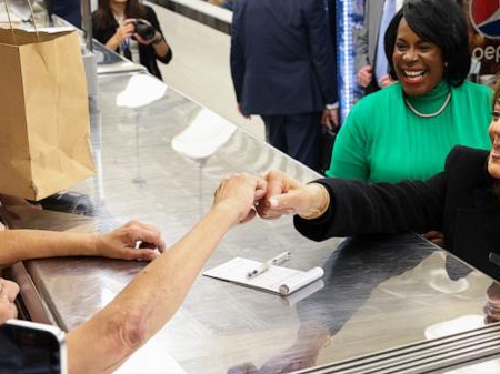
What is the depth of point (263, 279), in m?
1.887
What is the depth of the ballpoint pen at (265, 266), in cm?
193.8
